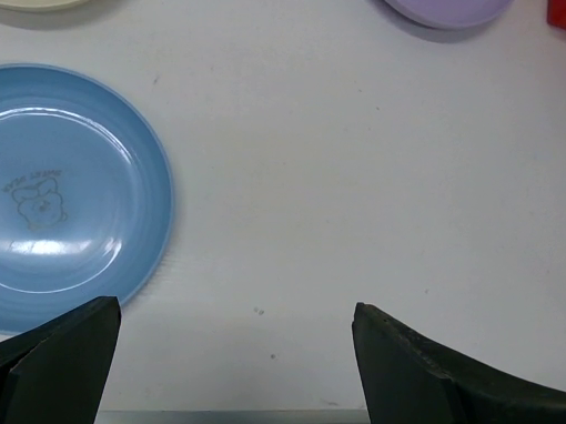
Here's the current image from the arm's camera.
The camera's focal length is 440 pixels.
Does the blue plate at (34, 202) need to be pushed right or left to be horizontally centred in the photo?
right
Moving the purple plate at (448, 10) toward the blue plate at (34, 202): is that a move to the left or to the right in this view?
left
For moving the blue plate at (34, 202) to the purple plate at (448, 10), state the direction in the image: up or down.
up
